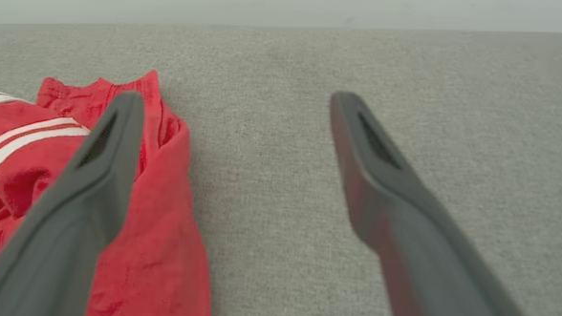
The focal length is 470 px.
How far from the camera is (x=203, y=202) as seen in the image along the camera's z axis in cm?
29.1

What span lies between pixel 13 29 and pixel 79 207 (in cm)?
51.6

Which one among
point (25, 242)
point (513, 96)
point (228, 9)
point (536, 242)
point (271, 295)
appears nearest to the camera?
point (25, 242)

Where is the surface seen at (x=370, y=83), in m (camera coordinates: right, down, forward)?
(0.072, -0.061, 0.384)

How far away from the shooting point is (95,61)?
415 mm

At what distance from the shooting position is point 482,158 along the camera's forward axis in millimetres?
322

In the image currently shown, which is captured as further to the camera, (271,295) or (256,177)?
(256,177)

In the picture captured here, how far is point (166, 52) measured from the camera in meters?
0.426

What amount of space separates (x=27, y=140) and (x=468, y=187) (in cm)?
25.3

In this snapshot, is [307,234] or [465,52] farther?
[465,52]

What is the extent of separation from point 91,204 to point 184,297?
137 millimetres

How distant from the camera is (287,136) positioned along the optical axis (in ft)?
1.092

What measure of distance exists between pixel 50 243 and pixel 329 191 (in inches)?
9.40

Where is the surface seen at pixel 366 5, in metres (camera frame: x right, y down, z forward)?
(0.119, -0.213, 0.639)

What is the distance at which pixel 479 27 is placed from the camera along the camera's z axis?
64.7cm

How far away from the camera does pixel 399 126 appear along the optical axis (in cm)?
34.3

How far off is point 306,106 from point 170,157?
15.0 cm

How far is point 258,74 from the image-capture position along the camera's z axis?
392 millimetres

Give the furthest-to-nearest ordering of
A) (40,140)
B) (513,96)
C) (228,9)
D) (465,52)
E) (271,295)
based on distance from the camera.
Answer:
(228,9) → (465,52) → (513,96) → (271,295) → (40,140)

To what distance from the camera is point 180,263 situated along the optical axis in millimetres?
209

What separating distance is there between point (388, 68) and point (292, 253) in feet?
0.665

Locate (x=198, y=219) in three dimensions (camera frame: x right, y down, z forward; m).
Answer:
(-0.050, 0.036, 0.283)

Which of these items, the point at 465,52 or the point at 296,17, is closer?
the point at 465,52
